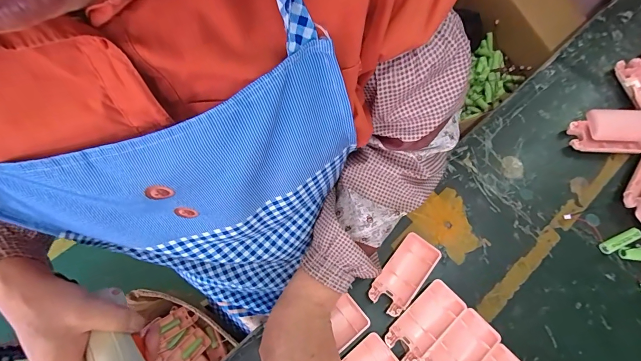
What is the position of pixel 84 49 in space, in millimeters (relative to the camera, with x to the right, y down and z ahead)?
(-114, -63, 168)

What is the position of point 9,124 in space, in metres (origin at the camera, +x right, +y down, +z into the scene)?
(-0.165, -0.029, 0.184)

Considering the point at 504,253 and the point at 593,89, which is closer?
the point at 504,253

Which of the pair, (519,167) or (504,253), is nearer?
(504,253)

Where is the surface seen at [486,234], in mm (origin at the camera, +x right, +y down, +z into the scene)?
(206, 67, 421)

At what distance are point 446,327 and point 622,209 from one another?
288 millimetres

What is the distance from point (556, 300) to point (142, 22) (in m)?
0.48

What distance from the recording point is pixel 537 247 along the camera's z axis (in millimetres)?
420

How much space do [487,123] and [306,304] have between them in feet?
1.18

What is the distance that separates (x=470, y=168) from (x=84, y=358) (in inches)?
17.97

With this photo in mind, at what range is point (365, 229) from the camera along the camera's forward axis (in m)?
0.32

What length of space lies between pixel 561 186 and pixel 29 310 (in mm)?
584

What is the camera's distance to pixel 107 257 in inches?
32.93

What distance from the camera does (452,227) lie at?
423 millimetres

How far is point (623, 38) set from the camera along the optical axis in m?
0.55

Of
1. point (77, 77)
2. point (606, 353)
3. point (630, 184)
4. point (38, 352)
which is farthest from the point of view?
point (630, 184)

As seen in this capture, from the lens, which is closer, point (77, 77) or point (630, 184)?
point (77, 77)

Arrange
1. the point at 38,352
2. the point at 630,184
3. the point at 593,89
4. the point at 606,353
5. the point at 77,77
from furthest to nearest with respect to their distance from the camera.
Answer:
the point at 593,89, the point at 630,184, the point at 606,353, the point at 38,352, the point at 77,77

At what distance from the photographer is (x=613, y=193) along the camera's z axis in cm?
44.8

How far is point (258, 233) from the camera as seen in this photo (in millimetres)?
301

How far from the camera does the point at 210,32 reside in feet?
0.56

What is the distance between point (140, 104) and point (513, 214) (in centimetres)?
43.2

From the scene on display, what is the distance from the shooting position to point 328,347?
32.0 centimetres
